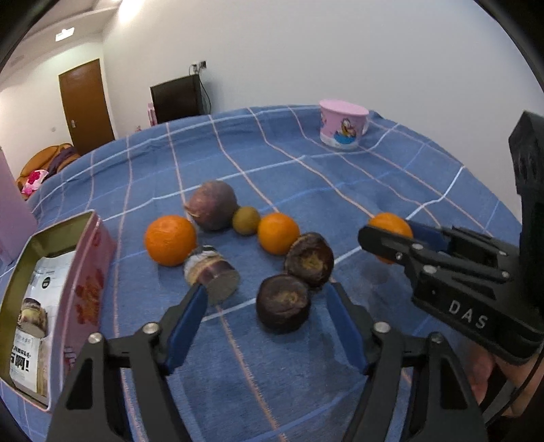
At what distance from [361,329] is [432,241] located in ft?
0.335

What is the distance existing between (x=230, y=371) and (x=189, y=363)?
28 mm

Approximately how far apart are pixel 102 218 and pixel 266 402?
0.959 feet

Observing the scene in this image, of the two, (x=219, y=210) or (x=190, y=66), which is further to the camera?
(x=190, y=66)

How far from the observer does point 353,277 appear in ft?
0.510

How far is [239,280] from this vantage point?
0.147m

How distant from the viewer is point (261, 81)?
106.1 cm

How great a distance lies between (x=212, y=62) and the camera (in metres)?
1.135

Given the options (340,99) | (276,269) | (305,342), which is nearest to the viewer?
(305,342)

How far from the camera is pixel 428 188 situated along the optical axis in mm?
255

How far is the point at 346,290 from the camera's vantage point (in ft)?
0.483

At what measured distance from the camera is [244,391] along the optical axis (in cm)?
9.8

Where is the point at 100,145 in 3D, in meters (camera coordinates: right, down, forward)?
(-3.236, -1.706, 2.813)

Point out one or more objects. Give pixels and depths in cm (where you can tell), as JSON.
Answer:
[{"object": "small jar", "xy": [211, 274], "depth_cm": 12.8}, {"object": "open pink tin", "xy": [88, 272]}, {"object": "dark brown fruit", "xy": [283, 303], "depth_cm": 12.1}, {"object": "large purple round fruit", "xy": [213, 206], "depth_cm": 17.5}]

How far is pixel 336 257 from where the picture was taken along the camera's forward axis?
170 mm

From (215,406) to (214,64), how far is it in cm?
175.7

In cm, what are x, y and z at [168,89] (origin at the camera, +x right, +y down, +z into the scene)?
(-84.3, -123.5, 133.5)

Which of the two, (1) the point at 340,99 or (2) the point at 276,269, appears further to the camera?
(1) the point at 340,99
